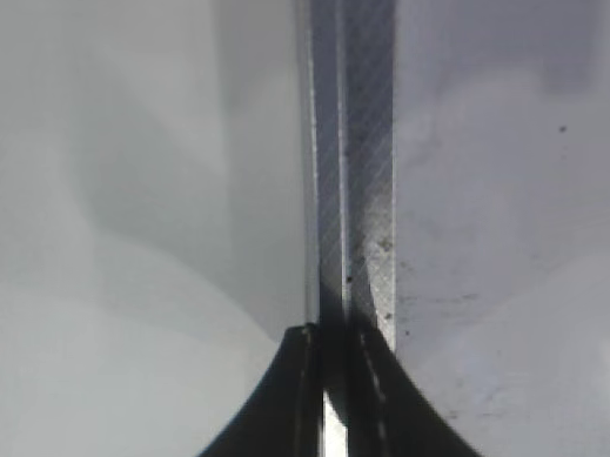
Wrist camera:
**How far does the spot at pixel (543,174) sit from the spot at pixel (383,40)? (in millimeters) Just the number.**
46

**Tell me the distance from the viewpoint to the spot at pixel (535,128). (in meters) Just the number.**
0.121

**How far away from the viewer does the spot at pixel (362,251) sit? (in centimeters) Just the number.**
12.4

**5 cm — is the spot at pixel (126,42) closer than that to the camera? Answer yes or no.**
no

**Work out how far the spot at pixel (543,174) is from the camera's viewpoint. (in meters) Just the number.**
0.124

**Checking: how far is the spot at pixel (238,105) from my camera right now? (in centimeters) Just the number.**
11.8

